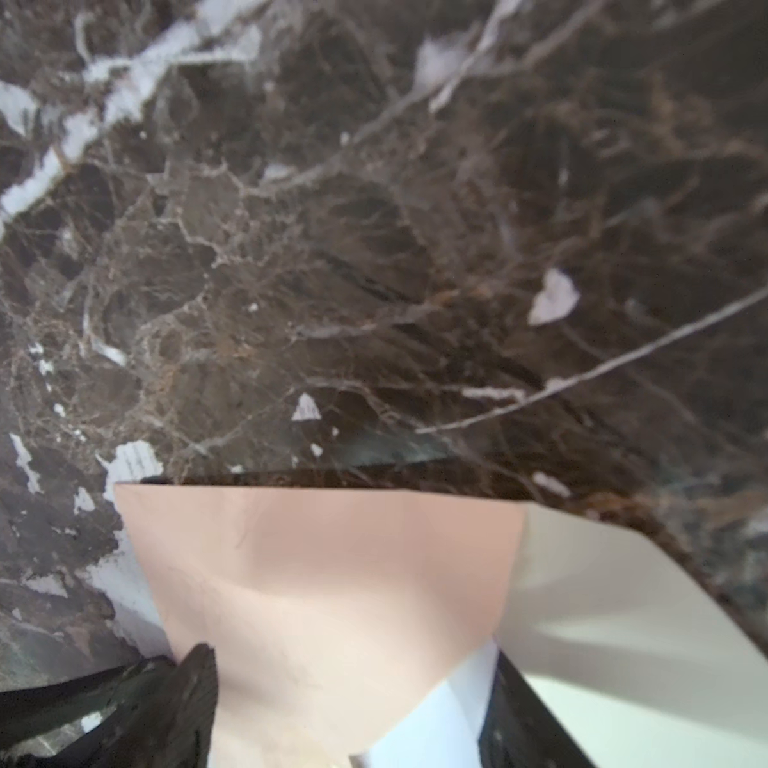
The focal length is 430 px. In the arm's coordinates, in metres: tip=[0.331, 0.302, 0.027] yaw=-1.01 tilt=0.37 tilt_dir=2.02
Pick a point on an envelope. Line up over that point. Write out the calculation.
Envelope: pixel (313, 571)
Going straight down, the gripper lands at: (352, 588)
Gap right in the image ≈ -0.011 m
Gap up in the image ≈ 0.002 m
Image right, in the arm's axes = (cos(yaw), sin(yaw)) = (cos(-1.01), sin(-1.01)) = (0.532, -0.847)
Image up, in the arm's axes = (-sin(yaw), cos(yaw)) = (0.847, 0.532)
Move = gap right · image right + gap up · image up = -0.011 · (0.532, -0.847) + 0.002 · (0.847, 0.532) = (-0.004, 0.010) m
Goal = tip + move = (0.331, 0.302) + (-0.004, 0.010) = (0.327, 0.312) m
Distance to move = √((-0.004)² + 0.010²) = 0.011 m
Lined up before the move (within 0.02 m)? 0.011 < 0.02, so yes
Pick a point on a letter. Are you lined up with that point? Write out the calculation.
Letter: pixel (434, 725)
Going straight down, the gripper lands at: (352, 588)
Gap right in the image ≈ 0.023 m
Gap up in the image ≈ -0.033 m
Image right, in the arm's axes = (cos(yaw), sin(yaw)) = (cos(-1.01), sin(-1.01)) = (0.532, -0.847)
Image up, in the arm's axes = (-sin(yaw), cos(yaw)) = (0.847, 0.532)
Move = gap right · image right + gap up · image up = 0.023 · (0.532, -0.847) + (-0.033) · (0.847, 0.532) = (-0.016, -0.037) m
Goal = tip + move = (0.331, 0.302) + (-0.016, -0.037) = (0.315, 0.265) m
Distance to move = √((-0.016)² + (-0.037)²) = 0.040 m
Lined up (within 0.02 m)? 0.040 ≥ 0.02, so no
